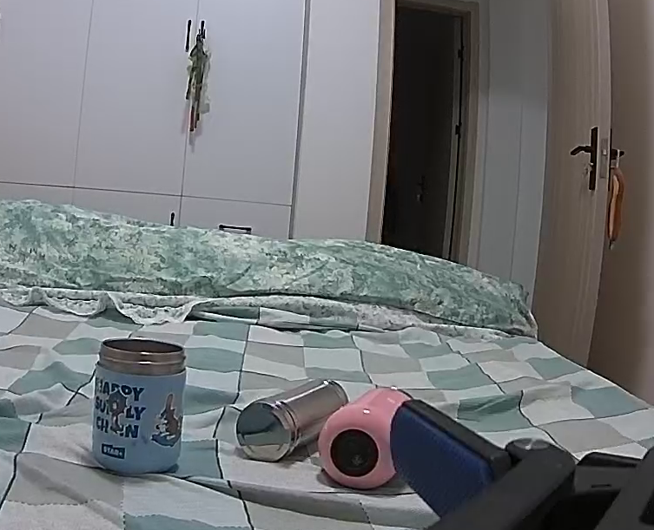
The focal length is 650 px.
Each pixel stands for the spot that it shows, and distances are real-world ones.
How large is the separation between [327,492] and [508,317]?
39.81 inches

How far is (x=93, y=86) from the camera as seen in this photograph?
2.371 meters

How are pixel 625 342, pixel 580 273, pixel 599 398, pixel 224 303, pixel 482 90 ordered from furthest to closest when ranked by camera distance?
pixel 482 90
pixel 625 342
pixel 580 273
pixel 224 303
pixel 599 398

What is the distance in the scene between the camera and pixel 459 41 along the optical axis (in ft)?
12.797

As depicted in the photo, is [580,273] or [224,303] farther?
[580,273]

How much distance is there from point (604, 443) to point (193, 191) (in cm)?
200.8

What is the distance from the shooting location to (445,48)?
158.92 inches

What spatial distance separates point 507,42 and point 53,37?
2639 mm

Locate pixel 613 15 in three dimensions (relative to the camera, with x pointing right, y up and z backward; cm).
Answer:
(127.3, 103.0, -245.8)

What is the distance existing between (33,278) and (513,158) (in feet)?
10.219

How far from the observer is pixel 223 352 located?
1.019m

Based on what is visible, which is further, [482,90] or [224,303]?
[482,90]

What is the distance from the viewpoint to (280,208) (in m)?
2.525

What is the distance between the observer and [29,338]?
0.977 meters

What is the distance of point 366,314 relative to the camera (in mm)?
1330

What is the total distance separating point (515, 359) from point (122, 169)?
1788mm

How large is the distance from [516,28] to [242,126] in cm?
207.1

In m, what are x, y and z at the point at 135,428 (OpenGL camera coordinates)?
(-0.161, -0.142, -0.530)

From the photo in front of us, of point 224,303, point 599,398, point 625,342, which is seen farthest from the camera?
point 625,342

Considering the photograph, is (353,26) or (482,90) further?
(482,90)

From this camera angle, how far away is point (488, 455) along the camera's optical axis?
108mm

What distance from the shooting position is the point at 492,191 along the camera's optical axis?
3782mm

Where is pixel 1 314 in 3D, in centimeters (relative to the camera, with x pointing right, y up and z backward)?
(-57.5, -9.2, -105.5)
